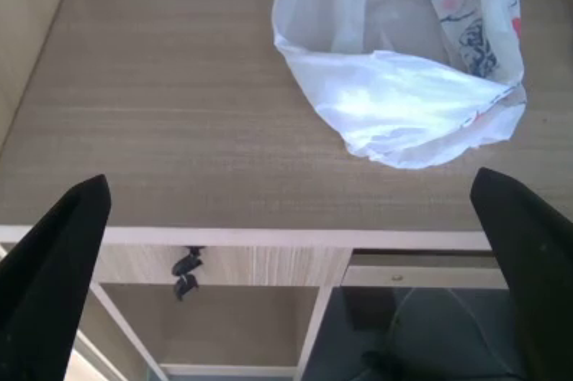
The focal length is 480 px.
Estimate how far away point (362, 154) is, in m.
0.414
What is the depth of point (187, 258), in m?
0.434
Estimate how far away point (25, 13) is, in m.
0.477
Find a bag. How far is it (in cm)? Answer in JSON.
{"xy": [403, 40], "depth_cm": 51.3}
